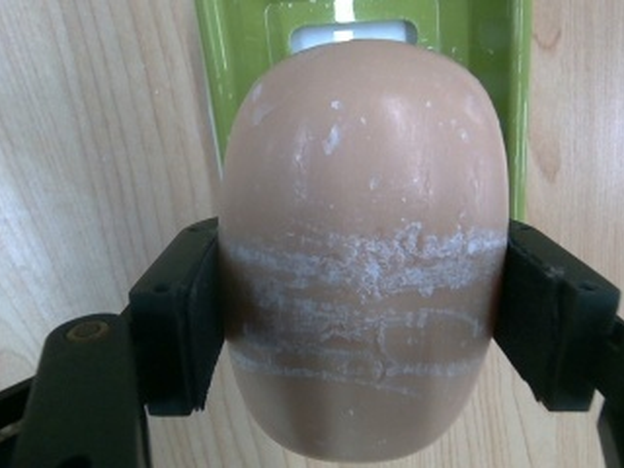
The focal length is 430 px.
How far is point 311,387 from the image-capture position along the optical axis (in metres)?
0.071

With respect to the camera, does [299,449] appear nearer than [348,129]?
No

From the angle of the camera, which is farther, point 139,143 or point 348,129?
point 139,143

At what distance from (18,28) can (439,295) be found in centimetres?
15.0

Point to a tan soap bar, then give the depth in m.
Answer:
[361, 242], 0.061 m

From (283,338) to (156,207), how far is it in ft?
0.336

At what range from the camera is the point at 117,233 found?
0.508ft

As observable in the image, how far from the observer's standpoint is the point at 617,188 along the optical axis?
0.171 metres

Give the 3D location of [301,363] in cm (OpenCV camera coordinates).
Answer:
(-0.2, 2.1, 7.0)

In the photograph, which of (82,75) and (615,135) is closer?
(82,75)

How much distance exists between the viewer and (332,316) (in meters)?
0.065

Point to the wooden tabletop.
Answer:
(38, 147)

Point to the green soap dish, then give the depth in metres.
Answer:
[254,39], 0.123 metres

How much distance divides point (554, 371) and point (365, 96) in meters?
0.053

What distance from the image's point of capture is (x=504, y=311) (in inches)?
3.04

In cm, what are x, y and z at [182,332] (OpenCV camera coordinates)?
(-1.9, 1.4, 6.3)

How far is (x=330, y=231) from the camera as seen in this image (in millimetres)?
61

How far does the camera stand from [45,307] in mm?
159

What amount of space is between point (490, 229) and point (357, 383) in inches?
1.30

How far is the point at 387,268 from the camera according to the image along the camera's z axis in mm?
62
